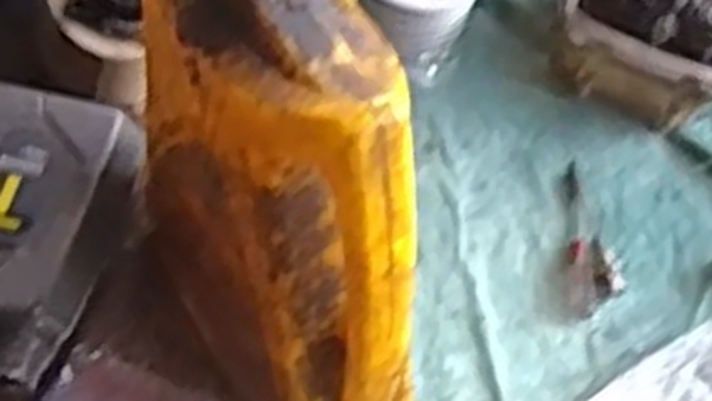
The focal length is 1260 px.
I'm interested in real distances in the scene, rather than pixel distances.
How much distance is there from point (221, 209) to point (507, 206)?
281 millimetres

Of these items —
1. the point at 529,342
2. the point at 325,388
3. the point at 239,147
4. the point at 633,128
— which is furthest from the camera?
the point at 633,128

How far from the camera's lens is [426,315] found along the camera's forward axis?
0.83 m

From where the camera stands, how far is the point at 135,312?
0.84m

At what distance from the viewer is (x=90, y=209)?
77.9 centimetres

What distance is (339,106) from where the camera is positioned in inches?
21.30

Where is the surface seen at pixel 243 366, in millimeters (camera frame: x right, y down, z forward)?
(-70, 102, 778)

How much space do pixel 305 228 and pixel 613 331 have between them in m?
0.29

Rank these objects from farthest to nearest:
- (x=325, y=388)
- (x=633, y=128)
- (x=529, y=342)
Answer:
(x=633, y=128)
(x=529, y=342)
(x=325, y=388)

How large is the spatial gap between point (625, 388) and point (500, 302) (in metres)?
0.10

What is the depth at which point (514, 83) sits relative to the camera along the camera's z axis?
940 millimetres

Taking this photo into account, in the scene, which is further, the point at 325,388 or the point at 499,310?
the point at 499,310

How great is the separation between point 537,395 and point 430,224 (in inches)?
5.31

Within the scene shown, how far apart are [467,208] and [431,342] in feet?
0.35

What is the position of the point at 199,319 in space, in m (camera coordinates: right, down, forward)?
(-0.097, 0.073, 0.776)

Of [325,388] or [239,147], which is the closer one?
[239,147]

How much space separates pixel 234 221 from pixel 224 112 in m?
0.08

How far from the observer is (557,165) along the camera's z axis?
0.91 meters

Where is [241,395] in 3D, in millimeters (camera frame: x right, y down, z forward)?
(-71, 120, 780)

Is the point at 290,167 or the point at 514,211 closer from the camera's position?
the point at 290,167

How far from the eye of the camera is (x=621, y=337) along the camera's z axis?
0.84 m

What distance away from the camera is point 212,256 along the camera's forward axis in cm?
71.2

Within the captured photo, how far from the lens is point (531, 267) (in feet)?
2.83
